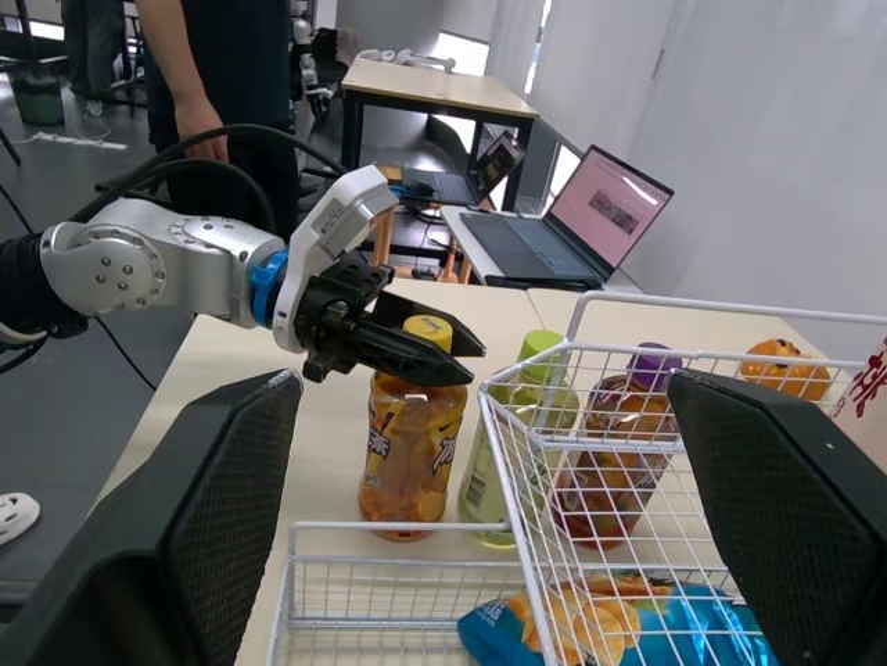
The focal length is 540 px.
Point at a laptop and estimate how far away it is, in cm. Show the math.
Pixel: (607, 201)
Endpoints: (500, 266), (660, 183)
Size in the image = √((660 − 500)² + (266 − 183)²) = 180 px
Real size ≈ 35.7 cm
Distance = focal length × real size / size in the image = 540 × 35.7 / 180 = 107.1 cm
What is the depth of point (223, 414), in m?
0.07
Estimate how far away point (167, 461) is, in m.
0.07
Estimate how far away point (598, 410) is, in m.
0.35
